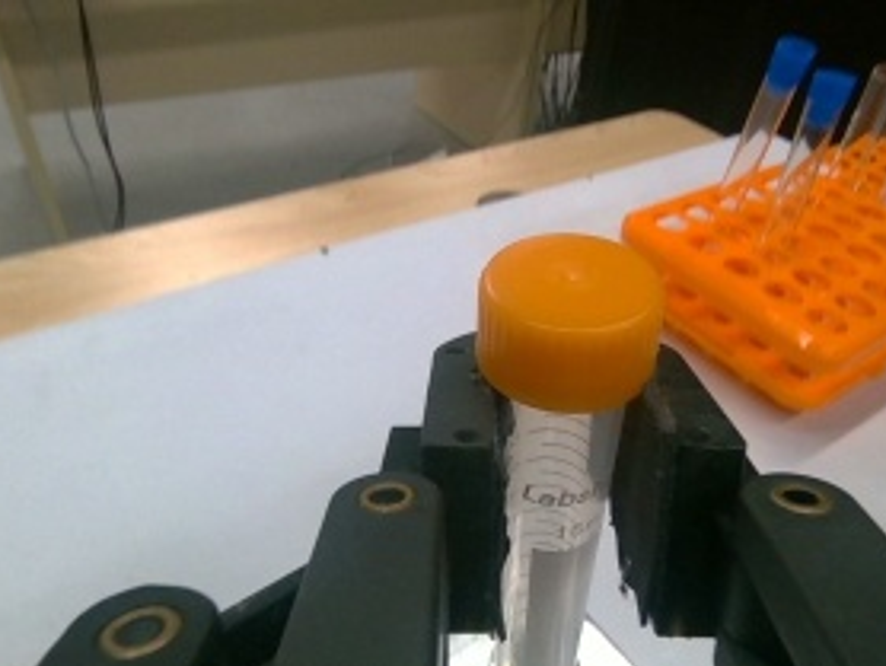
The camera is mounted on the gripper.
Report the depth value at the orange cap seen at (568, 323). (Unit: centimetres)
8.0 cm
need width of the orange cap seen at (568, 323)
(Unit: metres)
0.022 m
